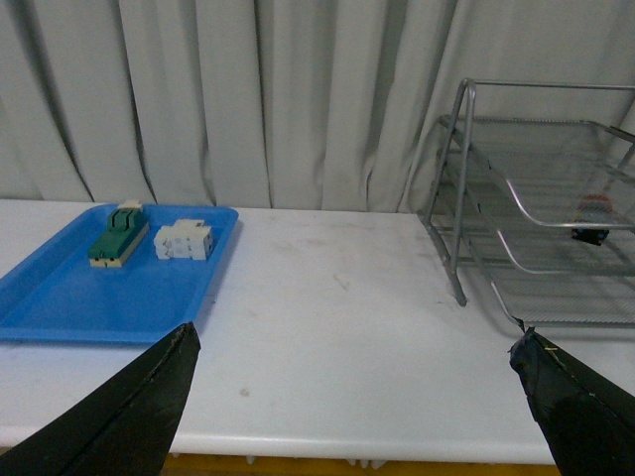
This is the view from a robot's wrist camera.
[request] Could you estimate how far the flat blue tray is from the camera? (Unit: inches) Round it.
[reply] Approximately 20 inches
[request] Looking at the picture, what's the actual width of the green-topped block @ 118,239? (Unit: inches) Round it.
[reply] Approximately 2 inches
[request] Looking at this photo, what's the depth of the white block @ 184,241? (Unit: inches) Round it.
[reply] Approximately 23 inches
[request] Does the white block @ 184,241 measure less than 2 inches from side to side?
[reply] No
[request] Give me the range from the camera to the rack. (Unit: inches) Round it.
[reply] Approximately 21 inches
[request] I'd like the distance from the camera to the green-topped block @ 118,239. (Unit: inches) Round it.
[reply] Approximately 23 inches
